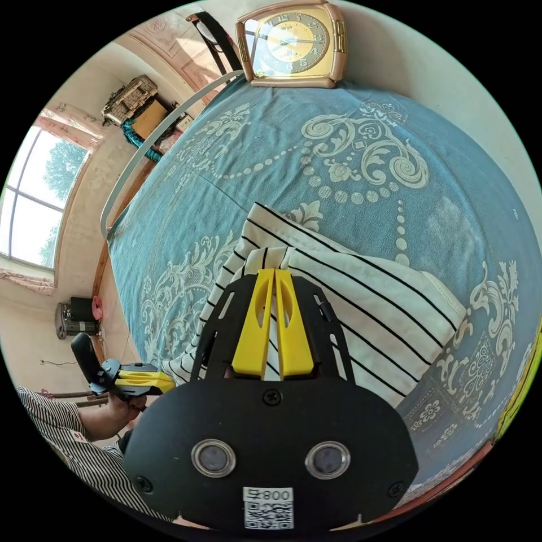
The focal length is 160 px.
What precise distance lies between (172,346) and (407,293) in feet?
1.62

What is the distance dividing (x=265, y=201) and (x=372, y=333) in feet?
0.99

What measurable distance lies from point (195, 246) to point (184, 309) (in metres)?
0.15

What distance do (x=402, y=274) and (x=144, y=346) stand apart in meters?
0.66

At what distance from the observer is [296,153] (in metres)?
0.30

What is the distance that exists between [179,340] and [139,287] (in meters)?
0.27

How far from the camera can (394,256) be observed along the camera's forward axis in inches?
8.24

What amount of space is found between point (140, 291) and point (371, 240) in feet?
2.09

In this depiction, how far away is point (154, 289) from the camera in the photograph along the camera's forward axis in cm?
38.3

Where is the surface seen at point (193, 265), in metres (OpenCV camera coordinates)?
(-0.187, -0.022, 0.341)

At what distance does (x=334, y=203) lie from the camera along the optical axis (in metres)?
0.26

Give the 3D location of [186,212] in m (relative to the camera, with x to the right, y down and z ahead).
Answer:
(-0.246, -0.175, 0.385)

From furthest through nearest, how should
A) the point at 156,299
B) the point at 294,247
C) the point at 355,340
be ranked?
1. the point at 156,299
2. the point at 294,247
3. the point at 355,340

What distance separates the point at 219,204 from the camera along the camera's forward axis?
1.128ft

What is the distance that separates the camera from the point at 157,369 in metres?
0.33

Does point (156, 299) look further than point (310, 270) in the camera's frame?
Yes

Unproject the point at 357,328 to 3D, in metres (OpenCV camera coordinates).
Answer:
(0.121, 0.078, 0.202)

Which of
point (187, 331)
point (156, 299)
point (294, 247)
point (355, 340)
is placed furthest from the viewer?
point (156, 299)

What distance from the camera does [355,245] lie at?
23.4 cm

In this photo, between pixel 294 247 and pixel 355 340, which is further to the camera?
pixel 294 247

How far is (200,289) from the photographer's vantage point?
0.32 meters

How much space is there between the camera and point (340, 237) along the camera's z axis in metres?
0.24

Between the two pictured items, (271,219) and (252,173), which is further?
(252,173)
